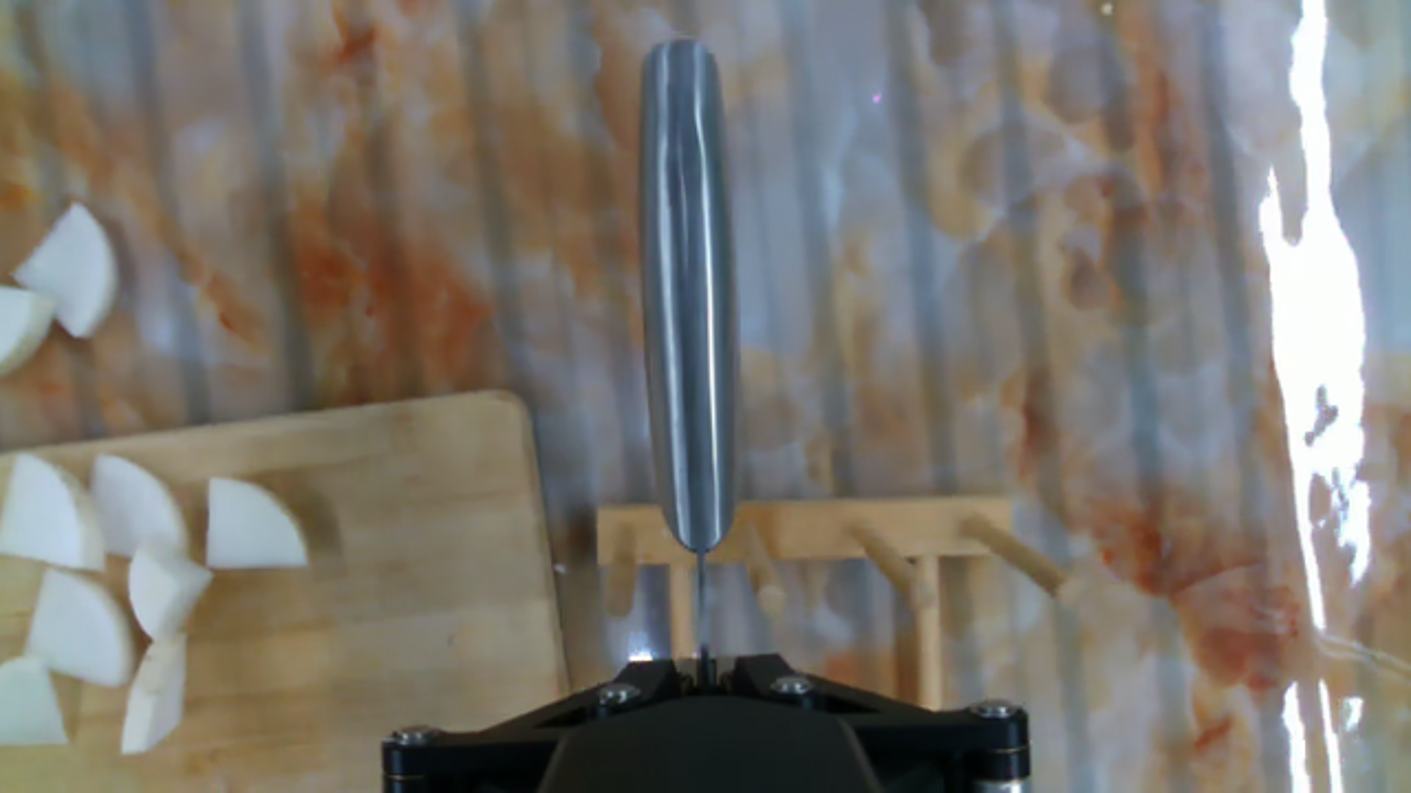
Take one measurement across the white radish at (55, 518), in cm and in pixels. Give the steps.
Real size ≈ 3.2 cm
Opposite edges: (47, 560), (66, 472)
Apparent size = √((66 − 47)² + (560 − 472)²) = 90 px
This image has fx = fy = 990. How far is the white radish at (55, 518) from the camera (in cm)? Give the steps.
Depth = focal length × real size ÷ apparent size = 990 × 3.2 ÷ 90 = 35.2 cm
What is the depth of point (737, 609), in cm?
39.2
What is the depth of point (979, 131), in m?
0.38
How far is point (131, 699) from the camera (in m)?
0.34
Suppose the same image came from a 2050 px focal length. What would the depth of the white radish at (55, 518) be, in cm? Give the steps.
Depth = focal length × real size ÷ apparent size = 2050 × 3.2 ÷ 90 = 72.9 cm
